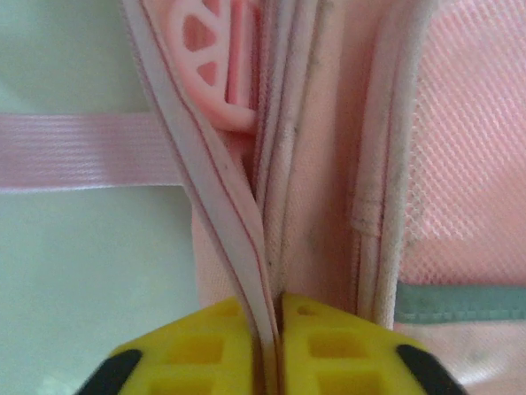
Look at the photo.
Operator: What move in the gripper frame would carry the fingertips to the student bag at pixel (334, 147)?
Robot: right 18 mm / up 38 mm / forward 24 mm
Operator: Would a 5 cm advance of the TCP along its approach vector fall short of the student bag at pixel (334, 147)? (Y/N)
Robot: N
